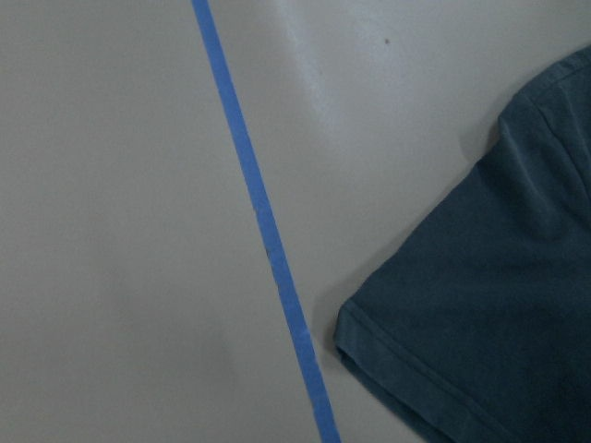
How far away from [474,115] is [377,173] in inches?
3.58

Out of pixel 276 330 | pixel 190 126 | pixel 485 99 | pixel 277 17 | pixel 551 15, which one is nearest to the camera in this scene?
pixel 276 330

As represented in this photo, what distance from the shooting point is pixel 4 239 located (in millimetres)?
220

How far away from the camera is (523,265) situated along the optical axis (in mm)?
273

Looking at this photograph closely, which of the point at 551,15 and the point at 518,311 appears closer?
the point at 518,311

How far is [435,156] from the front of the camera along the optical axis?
28.7 cm

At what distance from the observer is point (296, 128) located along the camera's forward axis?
27.0cm

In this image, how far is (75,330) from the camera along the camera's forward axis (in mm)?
215

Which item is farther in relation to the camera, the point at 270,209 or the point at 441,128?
the point at 441,128

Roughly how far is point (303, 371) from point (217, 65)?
0.626 feet

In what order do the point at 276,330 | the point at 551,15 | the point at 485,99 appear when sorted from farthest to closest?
the point at 551,15, the point at 485,99, the point at 276,330

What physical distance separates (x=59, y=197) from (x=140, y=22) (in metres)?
0.12

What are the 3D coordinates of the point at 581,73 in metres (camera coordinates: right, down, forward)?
(0.219, -0.116, 0.327)

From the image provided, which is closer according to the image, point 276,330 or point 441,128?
point 276,330

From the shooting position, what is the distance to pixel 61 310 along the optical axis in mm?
217

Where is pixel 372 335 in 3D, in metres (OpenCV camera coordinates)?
(0.043, 0.062, 0.240)

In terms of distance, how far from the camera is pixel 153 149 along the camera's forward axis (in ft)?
0.81

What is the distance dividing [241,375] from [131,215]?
0.343ft

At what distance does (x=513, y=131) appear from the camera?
297 mm

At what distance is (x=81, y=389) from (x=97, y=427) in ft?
0.07

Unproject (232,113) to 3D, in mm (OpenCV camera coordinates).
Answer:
(-39, -68, 263)

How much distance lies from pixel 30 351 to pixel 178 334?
0.231 ft

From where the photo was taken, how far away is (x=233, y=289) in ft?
0.78
